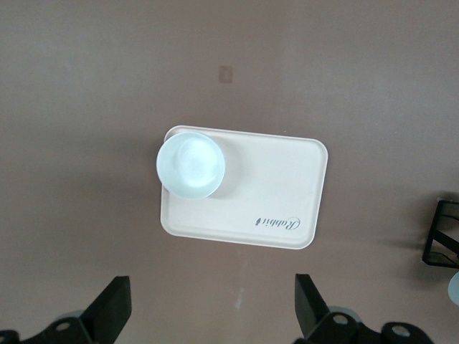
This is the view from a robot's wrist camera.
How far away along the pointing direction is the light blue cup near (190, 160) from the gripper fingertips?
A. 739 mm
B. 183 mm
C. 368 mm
C
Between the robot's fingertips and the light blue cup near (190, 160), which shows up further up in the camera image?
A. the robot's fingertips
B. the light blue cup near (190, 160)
B
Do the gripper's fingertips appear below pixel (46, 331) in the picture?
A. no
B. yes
A
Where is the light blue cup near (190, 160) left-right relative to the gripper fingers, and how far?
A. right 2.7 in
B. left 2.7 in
B
